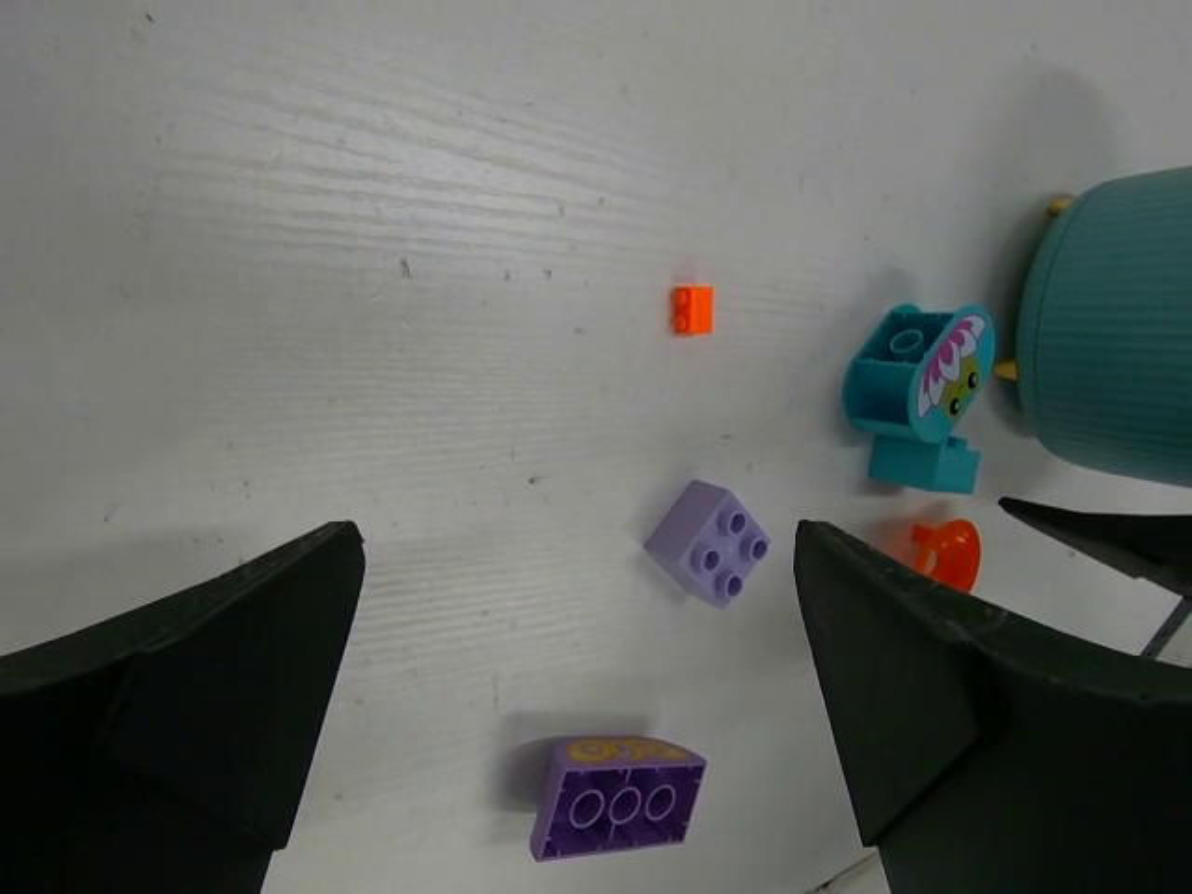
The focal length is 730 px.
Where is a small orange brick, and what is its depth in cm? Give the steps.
Position in the image: (693, 308)
Edge pixels: (691, 284), (691, 336)
Span in pixels = 336 − 284 = 52 px
Actual span ≈ 1.7 cm
Distance = focal length × actual span ÷ span in pixels = 730 × 1.7 ÷ 52 = 23.9 cm
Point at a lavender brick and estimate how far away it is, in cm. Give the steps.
Position in the image: (708, 542)
Edge pixels: (668, 510), (752, 574)
Span in pixels = √((752 − 668)² + (574 − 510)²) = 106 px
Actual span ≈ 3.8 cm
Distance = focal length × actual span ÷ span in pixels = 730 × 3.8 ÷ 106 = 26.2 cm
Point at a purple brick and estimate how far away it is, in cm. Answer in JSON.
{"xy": [619, 801], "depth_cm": 24.6}
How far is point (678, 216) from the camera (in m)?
0.240
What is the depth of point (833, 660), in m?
0.127
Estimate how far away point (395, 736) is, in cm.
21.6
